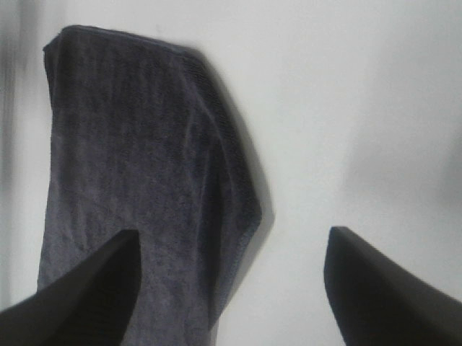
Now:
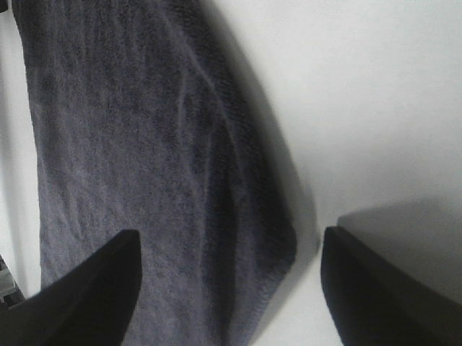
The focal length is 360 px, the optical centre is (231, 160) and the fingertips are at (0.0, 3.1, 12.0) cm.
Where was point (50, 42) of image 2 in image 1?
[78, 89]
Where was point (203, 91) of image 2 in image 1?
[206, 122]
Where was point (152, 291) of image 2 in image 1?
[152, 279]
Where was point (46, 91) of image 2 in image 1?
[69, 126]
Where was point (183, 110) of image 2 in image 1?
[189, 135]
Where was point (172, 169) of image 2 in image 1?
[176, 178]
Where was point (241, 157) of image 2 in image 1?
[229, 161]
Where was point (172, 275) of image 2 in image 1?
[171, 261]
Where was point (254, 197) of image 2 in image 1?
[236, 185]
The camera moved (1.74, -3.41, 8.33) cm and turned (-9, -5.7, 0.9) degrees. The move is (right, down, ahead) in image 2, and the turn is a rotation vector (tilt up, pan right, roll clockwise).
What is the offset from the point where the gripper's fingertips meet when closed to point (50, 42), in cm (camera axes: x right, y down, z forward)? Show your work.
Same point in image 1: (78, 89)
Lens distortion: small
With the camera's turn undone = (78, 89) rotated by (9, 5.7, -0.9) degrees = (112, 34)
Parallax in x = 112 - 50 = 62 px
Pixels from centre = 112 - 231 = -119 px
Depth = (focal length × move right - pixels from centre × move ahead) / parallax = (360 × 1.74 - (-119) × 8.33) / 62 = (626.4 - (-991.27)) / 62 = 1617.67 / 62 = 26.1 cm
Right of the camera ≈ -12.9 cm
Down from the camera ≈ -8.4 cm
From the fingertips = (right, down, depth) - fingertips = (-12.9, -8.4, 26.1) - (0.0, 3.1, 12.0) = (-12.9, -11.5, 14.1) cm
Is that point where the fingertips would close? no
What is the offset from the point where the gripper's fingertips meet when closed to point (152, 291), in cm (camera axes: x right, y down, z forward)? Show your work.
Same point in image 1: (152, 279)
Lens distortion: small
With the camera's turn undone = (152, 279) rotated by (9, 5.7, -0.9) degrees = (193, 218)
Parallax in y = 218 - 291 = -73 px
Pixels from centre = 218 - 160 = 58 px
Depth = (focal length × move down - pixels from centre × move ahead) / parallax = (360 × (-3.41) - 58 × 8.33) / (-73) = (-1227.6 - 483.14) / (-73) = -1710.74 / (-73) = 23.4 cm
Right of the camera = (x - centre x) × depth / focal length = (152 - 231) × 23.4 / 360 = -5.1 cm
Down from the camera = (y - centre y) × depth / focal length = (291 - 160) × 23.4 / 360 = 8.5 cm
From the fingertips = (right, down, depth) - fingertips = (-5.1, 8.5, 23.4) - (0.0, 3.1, 12.0) = (-5.1, 5.4, 11.4) cm
Is that point where the fingertips would close? no
